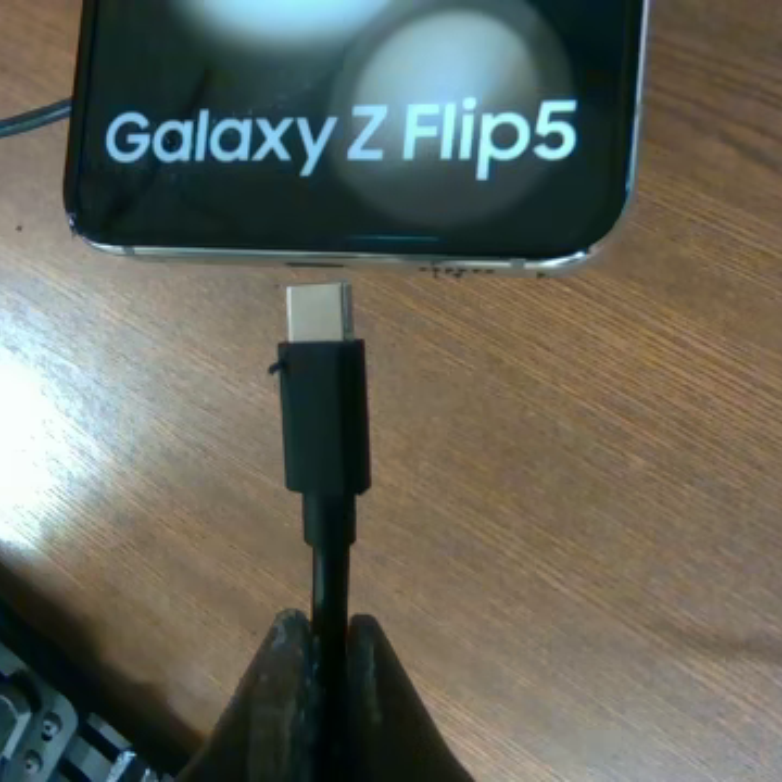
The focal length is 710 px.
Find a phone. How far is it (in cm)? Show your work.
Position in the image: (398, 133)
Edge pixels: (70, 136), (637, 136)
Size in pixels = 637 - 70 = 567 px
Physical size ≈ 6.4 cm
Distance = focal length * physical size / size in pixels = 710 * 6.4 / 567 = 8.0 cm
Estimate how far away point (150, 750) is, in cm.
31.0
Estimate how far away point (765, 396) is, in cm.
25.7
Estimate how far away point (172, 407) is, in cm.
32.7
